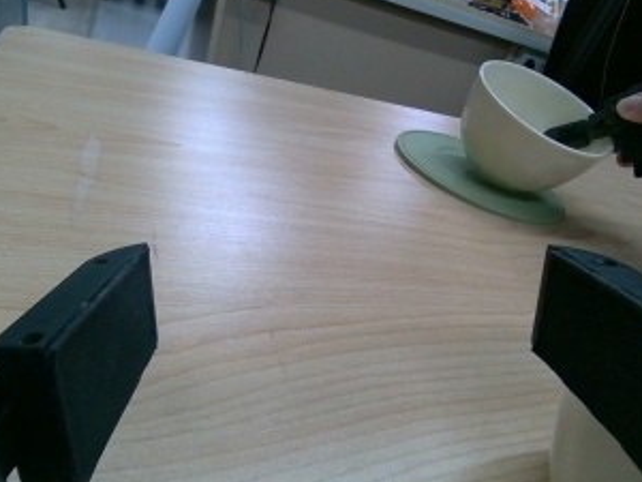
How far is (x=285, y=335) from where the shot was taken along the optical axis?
187mm

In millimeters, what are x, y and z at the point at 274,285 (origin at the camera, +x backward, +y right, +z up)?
(-210, -21, -20)

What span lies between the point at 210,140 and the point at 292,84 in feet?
0.652

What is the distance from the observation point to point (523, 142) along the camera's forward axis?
0.353 metres

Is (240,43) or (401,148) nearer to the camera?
(401,148)

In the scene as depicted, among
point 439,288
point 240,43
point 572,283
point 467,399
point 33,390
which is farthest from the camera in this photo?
point 240,43

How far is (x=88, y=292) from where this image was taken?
0.242 ft

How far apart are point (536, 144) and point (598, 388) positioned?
305 mm

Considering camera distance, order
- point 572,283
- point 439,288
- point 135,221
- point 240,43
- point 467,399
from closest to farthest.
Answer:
point 572,283 → point 467,399 → point 135,221 → point 439,288 → point 240,43

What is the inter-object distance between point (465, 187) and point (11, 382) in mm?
361

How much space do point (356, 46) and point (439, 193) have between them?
1.362 m

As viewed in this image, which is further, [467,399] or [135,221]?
[135,221]

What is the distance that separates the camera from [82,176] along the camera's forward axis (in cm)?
23.0

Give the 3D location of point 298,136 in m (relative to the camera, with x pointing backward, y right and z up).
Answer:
(-0.369, -0.018, 0.084)

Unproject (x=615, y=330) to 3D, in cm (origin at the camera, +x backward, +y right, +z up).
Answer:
(-7.9, 4.9, -1.5)

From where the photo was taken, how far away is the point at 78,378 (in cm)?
6.5

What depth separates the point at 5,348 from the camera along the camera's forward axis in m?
0.059

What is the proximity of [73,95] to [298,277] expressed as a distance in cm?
20.8

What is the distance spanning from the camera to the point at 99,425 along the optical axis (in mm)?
72

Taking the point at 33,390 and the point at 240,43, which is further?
the point at 240,43

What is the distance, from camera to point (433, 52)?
1.668 m

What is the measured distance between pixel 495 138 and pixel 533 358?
19.6cm

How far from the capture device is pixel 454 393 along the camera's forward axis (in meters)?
0.192
